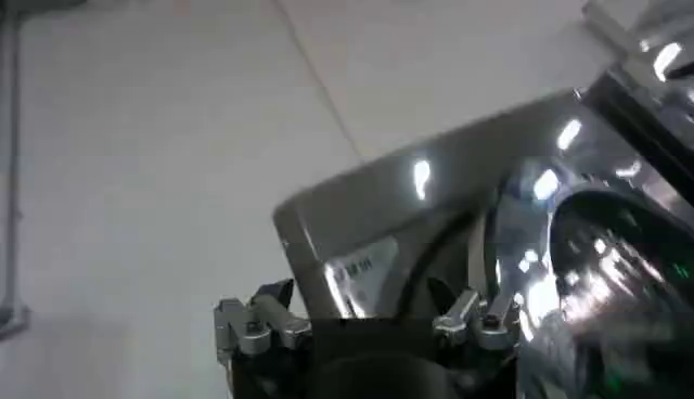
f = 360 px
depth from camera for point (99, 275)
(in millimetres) About 1318 mm.
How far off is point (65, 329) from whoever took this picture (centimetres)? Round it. The depth is 123 cm.
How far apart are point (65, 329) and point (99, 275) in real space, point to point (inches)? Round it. They're about 8 in apart.
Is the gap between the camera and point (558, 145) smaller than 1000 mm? yes
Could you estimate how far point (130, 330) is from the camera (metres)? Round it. 1.22 m.
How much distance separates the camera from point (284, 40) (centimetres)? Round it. It's 195 cm away.
